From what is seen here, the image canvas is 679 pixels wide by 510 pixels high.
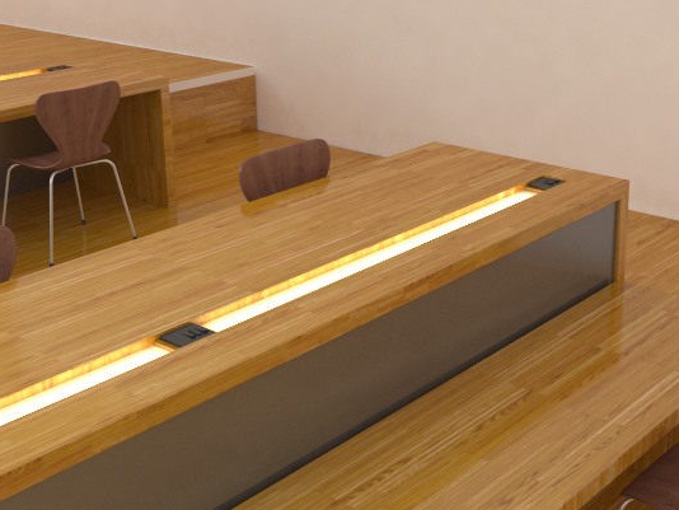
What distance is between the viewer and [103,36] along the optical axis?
7.36 m

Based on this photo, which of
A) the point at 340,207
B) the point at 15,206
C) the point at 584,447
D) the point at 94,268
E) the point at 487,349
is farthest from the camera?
the point at 15,206

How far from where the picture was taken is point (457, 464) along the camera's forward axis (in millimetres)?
2502

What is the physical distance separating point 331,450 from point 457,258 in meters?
0.58

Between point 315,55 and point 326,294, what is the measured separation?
12.1 feet

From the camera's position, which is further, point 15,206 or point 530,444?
point 15,206

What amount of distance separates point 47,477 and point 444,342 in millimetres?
1157

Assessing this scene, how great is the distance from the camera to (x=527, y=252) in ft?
10.1

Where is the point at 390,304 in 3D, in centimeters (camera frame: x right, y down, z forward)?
(12, 11, 264)

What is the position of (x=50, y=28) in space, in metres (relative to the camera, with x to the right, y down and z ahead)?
(-1.97, -1.55, 7.74)

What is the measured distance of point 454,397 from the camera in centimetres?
280

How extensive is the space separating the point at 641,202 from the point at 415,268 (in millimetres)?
2555

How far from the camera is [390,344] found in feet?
8.82

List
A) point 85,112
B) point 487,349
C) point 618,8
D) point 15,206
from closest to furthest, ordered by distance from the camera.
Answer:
point 487,349 < point 85,112 < point 618,8 < point 15,206

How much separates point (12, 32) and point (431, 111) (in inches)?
137

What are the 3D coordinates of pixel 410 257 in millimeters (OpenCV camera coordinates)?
(178, 6, 2830)

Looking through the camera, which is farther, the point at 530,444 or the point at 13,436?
the point at 530,444

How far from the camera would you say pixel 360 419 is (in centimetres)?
266

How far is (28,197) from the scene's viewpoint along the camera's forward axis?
5.42 m

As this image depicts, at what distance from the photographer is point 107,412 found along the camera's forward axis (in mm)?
2117

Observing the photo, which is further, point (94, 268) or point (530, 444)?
point (94, 268)

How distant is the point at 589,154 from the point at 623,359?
2.32 m

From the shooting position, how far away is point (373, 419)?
2.70 metres
